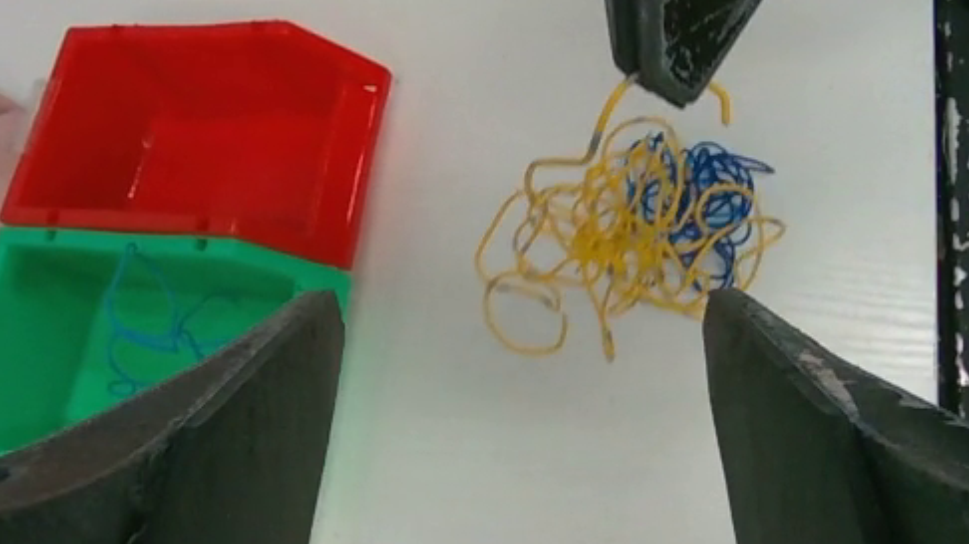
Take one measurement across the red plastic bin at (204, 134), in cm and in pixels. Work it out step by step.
True span ≈ 18.4 cm
Edges: (40, 109), (374, 153)
Span in pixels = √((374 - 40)² + (153 - 109)²) = 337 px
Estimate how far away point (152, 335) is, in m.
0.491
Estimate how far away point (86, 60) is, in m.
0.488
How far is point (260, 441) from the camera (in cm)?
10.2
